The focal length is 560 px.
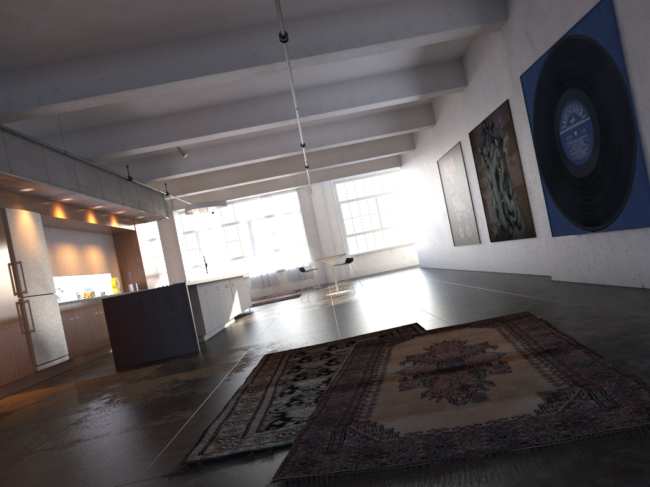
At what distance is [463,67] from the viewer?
33.5ft

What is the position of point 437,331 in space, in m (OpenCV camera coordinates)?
(0.82, 0.70, 5.21)

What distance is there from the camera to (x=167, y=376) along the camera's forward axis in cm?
590

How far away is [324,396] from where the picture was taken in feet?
11.6

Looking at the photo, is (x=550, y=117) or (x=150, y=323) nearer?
(x=550, y=117)

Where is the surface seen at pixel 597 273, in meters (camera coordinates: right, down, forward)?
(2.77, 0.20, 6.27)

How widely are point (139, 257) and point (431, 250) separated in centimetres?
816

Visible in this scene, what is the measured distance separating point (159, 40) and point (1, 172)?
2.50 metres

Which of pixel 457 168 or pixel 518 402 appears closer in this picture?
pixel 518 402

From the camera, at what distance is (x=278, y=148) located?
12.9m

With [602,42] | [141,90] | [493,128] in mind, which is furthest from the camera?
[493,128]

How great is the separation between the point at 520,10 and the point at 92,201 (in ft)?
24.8

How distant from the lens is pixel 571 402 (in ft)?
8.24

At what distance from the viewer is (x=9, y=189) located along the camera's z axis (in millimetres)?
7806

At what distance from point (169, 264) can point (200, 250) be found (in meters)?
2.85

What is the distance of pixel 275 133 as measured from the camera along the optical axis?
12.9 m

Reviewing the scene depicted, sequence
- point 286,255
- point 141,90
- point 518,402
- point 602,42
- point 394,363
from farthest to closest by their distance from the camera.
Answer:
point 286,255, point 141,90, point 602,42, point 394,363, point 518,402

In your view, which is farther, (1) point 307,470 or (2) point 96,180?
(2) point 96,180

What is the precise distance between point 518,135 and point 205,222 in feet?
49.9

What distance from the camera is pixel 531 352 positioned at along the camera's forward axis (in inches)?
141

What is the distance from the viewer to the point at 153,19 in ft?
21.1

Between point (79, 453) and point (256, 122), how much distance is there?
7.46 meters

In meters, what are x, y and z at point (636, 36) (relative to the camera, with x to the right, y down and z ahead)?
(2.43, -1.85, 4.74)
